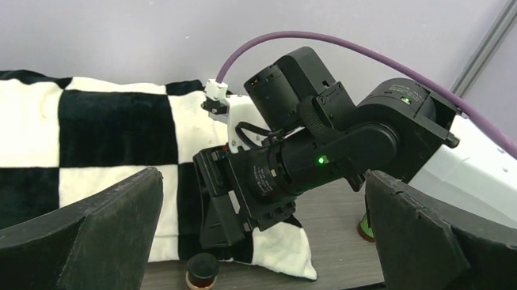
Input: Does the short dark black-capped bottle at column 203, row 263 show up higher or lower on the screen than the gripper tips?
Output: lower
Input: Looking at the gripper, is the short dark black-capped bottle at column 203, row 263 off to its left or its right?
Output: left
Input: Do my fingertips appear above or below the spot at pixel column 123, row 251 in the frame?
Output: above
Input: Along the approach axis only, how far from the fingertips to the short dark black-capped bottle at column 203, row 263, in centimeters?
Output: approximately 7.7 cm
